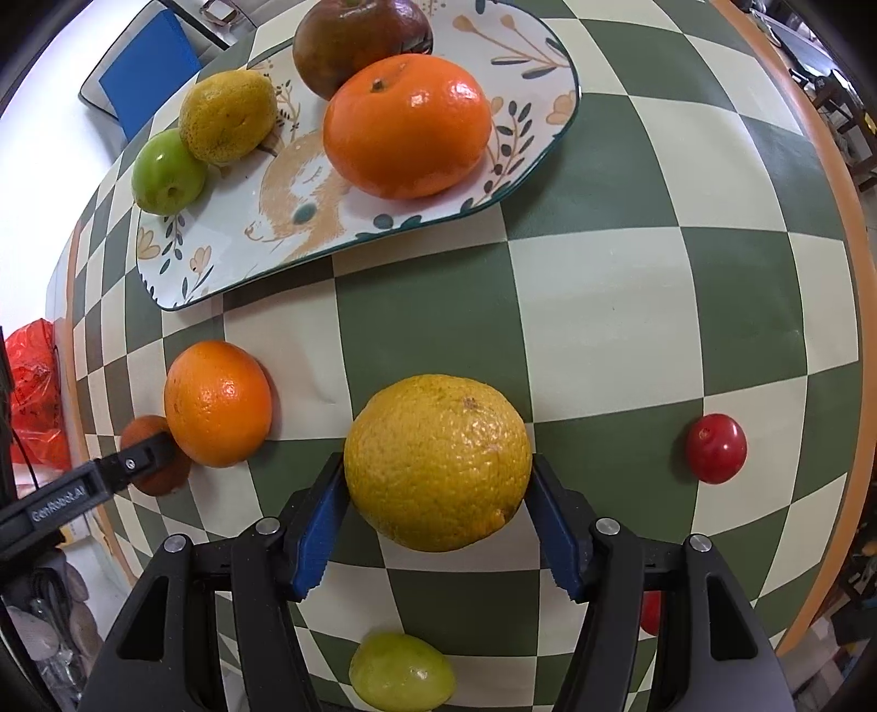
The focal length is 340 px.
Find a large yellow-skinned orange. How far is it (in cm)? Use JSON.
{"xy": [437, 460], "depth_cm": 8.3}
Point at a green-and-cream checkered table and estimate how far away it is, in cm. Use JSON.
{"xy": [603, 306], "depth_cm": 12.0}
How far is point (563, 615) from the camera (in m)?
0.13
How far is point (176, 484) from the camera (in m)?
0.15
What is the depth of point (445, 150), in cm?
8.9
